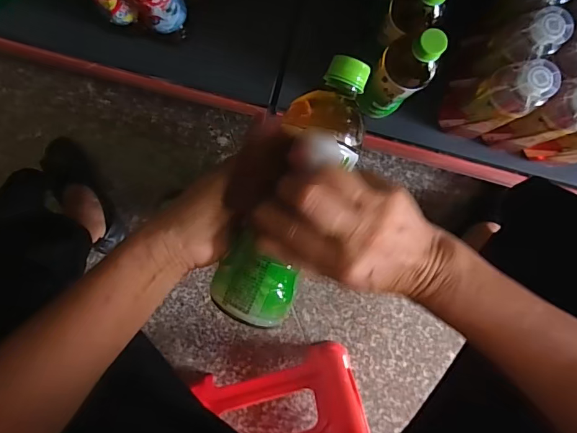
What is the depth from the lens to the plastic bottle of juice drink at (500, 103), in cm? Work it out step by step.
Opposite edges: (438, 123), (560, 72)
True size across the view ~ 17.8 cm
Apparent size = sqrt((560 - 438)**2 + (123 - 72)**2) = 132 px
Focal length ~ 410 px
Depth = focal length * true size / apparent size = 410 * 17.8 / 132 = 55.3 cm
